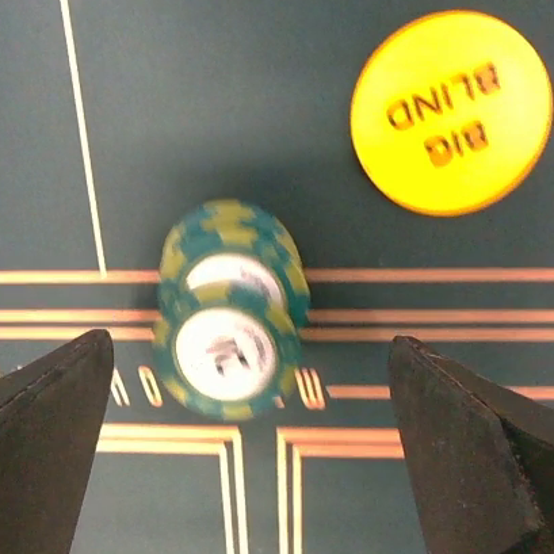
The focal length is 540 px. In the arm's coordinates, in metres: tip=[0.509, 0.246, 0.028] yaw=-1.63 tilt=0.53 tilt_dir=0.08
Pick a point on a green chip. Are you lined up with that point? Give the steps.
Green chip: at (226, 346)
Where the gripper would land: (250, 342)
Gap right in the image ~ -0.005 m
Gap up in the image ~ 0.004 m
Image right, in the arm's axes = (cos(yaw), sin(yaw)) = (cos(-1.63), sin(-1.63)) = (-0.059, -0.998)
Image up, in the arm's axes = (-sin(yaw), cos(yaw)) = (0.998, -0.059)
Move = gap right * image right + gap up * image up = -0.005 * (-0.059, -0.998) + 0.004 * (0.998, -0.059) = (0.004, 0.005) m
New position = tip + move = (0.509, 0.246) + (0.004, 0.005) = (0.513, 0.251) m
Length of the move = sqrt(0.004**2 + 0.005**2) = 0.006 m
Lined up (within 0.02 m)? 0.006 < 0.02, so yes
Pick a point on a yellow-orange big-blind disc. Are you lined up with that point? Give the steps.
Yellow-orange big-blind disc: at (451, 102)
Where the gripper would land: (250, 342)
Gap right in the image ~ 0.049 m
Gap up in the image ~ 0.064 m
Image right, in the arm's axes = (cos(yaw), sin(yaw)) = (cos(-1.63), sin(-1.63)) = (-0.059, -0.998)
Image up, in the arm's axes = (-sin(yaw), cos(yaw)) = (0.998, -0.059)
Move = gap right * image right + gap up * image up = 0.049 * (-0.059, -0.998) + 0.064 * (0.998, -0.059) = (0.061, -0.053) m
New position = tip + move = (0.509, 0.246) + (0.061, -0.053) = (0.570, 0.193) m
Length of the move = sqrt(0.061**2 + (-0.053)**2) = 0.081 m
Lined up (within 0.02 m)? 0.081 >= 0.02, so no
